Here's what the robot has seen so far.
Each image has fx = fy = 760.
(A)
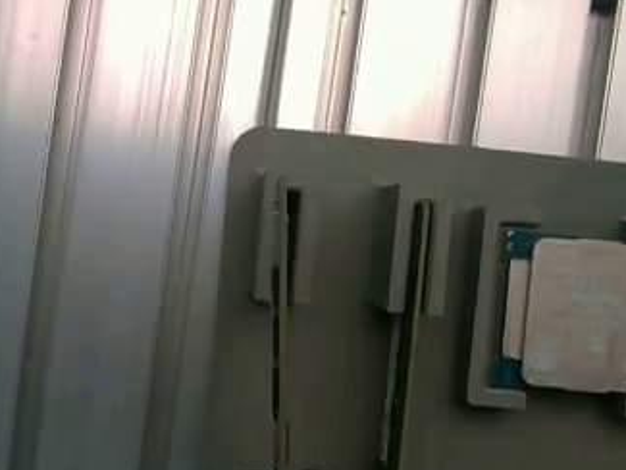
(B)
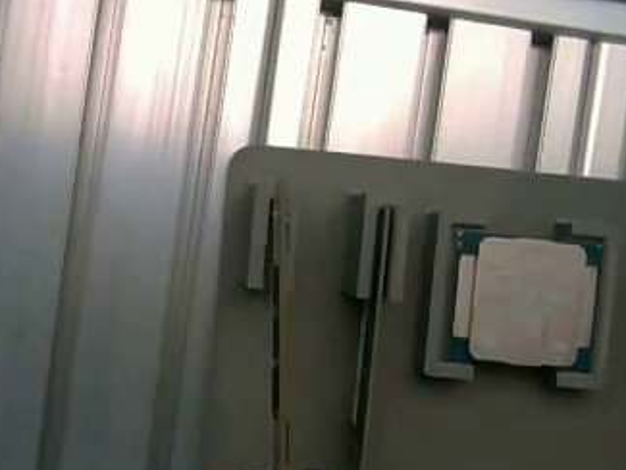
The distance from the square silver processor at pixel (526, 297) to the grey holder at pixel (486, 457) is 6 centimeters.
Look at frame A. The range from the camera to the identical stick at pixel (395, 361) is 22 centimeters.
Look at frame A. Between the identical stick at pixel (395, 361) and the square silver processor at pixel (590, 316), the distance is 6 centimeters.
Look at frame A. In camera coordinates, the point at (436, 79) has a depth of 24 centimeters.
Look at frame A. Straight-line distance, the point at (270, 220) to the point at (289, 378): 5 centimeters.
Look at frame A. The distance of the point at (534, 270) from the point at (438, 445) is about 6 centimeters.
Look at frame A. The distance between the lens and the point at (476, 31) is 24 centimeters.
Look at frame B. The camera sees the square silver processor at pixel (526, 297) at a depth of 27 centimeters.
